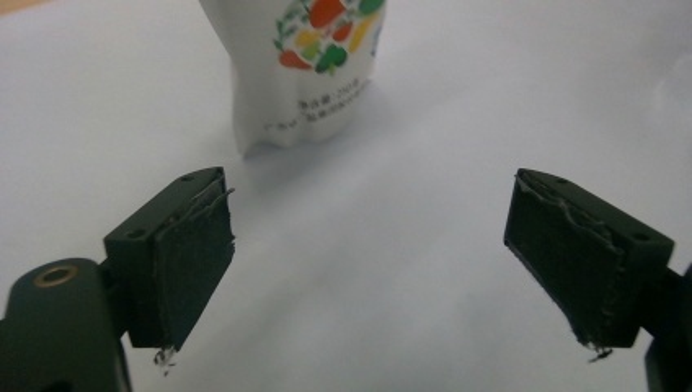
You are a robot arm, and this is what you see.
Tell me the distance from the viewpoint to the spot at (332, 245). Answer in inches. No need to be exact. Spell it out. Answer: seven inches
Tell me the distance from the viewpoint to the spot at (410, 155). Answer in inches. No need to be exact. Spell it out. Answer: eight inches
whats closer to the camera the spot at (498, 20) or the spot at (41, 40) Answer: the spot at (41, 40)
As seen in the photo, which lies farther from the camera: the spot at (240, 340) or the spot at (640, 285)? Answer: the spot at (240, 340)
